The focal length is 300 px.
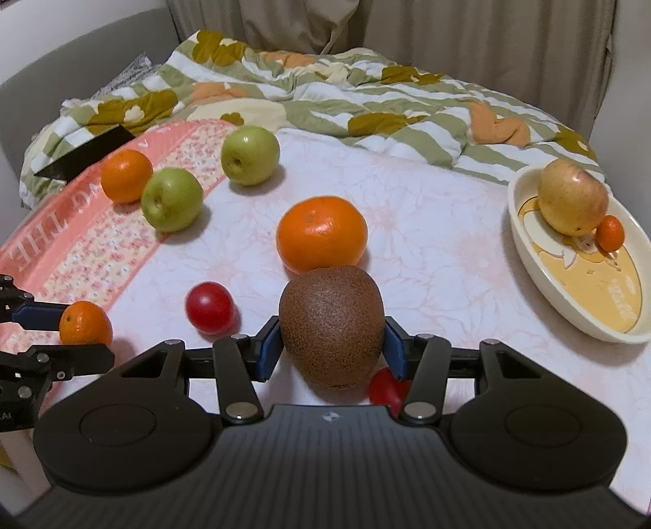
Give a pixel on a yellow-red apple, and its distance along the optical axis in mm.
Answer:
(571, 197), 188 mm

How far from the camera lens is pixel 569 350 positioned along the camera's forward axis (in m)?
0.159

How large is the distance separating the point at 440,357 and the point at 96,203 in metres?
0.364

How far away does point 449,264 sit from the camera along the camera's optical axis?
0.696 ft

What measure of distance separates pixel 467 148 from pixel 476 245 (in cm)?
56.8

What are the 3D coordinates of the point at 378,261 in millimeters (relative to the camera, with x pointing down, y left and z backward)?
(7, -35, -215)

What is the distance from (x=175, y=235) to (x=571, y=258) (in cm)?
34.6

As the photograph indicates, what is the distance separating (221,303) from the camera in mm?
169

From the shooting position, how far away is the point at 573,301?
0.146m

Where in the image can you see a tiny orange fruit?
(610, 233)

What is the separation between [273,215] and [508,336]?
0.201 meters

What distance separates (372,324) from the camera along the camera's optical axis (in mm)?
122

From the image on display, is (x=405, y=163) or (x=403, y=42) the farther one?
(x=403, y=42)

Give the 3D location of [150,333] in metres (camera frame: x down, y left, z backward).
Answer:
(0.056, 0.122, -0.177)

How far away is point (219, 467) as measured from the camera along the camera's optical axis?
3.9cm

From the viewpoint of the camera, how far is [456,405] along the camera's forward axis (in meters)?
0.143

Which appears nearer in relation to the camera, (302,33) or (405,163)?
(405,163)

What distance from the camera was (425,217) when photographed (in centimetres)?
24.4

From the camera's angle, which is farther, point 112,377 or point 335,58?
point 335,58
